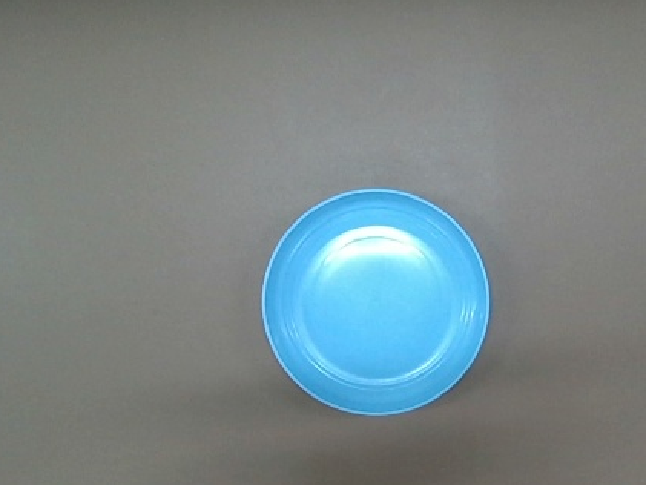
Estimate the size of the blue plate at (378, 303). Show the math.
Real size ≈ 19.8 cm
Edge pixels: (261, 302), (490, 302)
Apparent size = 490 - 261 = 229 px
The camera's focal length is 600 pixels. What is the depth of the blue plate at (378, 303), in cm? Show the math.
Depth = focal length · real size / apparent size = 600 · 19.8 / 229 = 51.9 cm
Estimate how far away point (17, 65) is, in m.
0.509
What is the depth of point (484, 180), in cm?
53.2
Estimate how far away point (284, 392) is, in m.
0.544
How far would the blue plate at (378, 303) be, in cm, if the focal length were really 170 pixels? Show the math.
Depth = focal length · real size / apparent size = 170 · 19.8 / 229 = 14.7 cm
